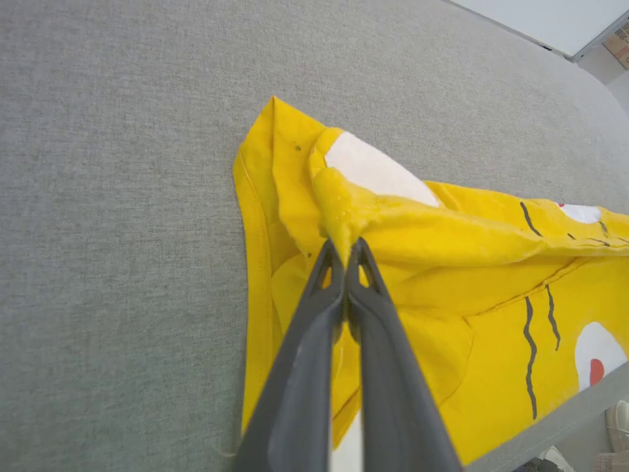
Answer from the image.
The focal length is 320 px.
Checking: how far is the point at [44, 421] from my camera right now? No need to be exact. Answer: 0.12 m.
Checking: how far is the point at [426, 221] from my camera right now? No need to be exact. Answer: 0.15 m.
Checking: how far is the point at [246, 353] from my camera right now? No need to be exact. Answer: 0.16 m.
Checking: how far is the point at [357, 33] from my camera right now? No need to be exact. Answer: 0.26 m.
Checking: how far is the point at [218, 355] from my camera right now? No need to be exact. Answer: 0.15 m.
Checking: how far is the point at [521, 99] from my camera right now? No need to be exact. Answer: 0.34 m.
